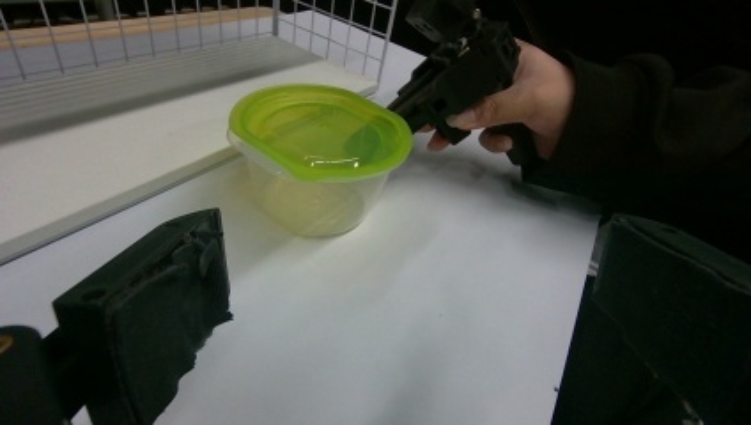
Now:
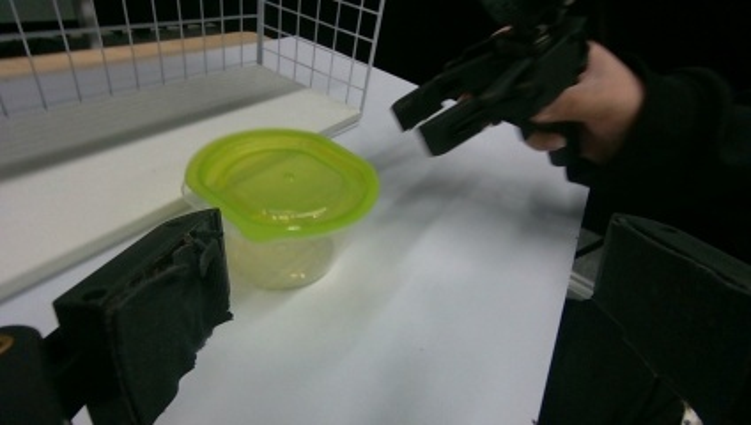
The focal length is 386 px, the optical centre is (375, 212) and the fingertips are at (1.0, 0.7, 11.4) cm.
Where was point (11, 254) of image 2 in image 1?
[37, 205]
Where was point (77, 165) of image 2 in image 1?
[94, 126]
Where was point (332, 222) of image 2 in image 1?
[368, 167]
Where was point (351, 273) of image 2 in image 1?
[379, 230]
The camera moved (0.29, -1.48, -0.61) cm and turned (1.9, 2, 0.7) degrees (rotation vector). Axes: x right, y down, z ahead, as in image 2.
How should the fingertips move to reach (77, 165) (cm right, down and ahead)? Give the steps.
Same point in image 1: (94, 126)
Lens distortion: small
With the camera's turn undone = (94, 126) rotated by (-1.9, -2, -0.7) degrees = (74, 141)
Shift in y = 141 - 165 = -24 px
Pixels from centre = 141 - 212 = -71 px
Depth = (focal length * move down - pixels from centre * move ahead) / shift = (386 * (-1.48) - (-71) * (-0.61)) / (-24) = (-571.28 - 43.31) / (-24) = -614.59 / (-24) = 25.6 cm
Right of the camera: about -20.1 cm
Down from the camera: about -3.2 cm
Offset = (right, down, depth) - fingertips = (-20.1, -3.2, 25.6) - (1.0, 0.7, 11.4) = (-21.1, -3.9, 14.2) cm
Is that point where the fingertips would close? no
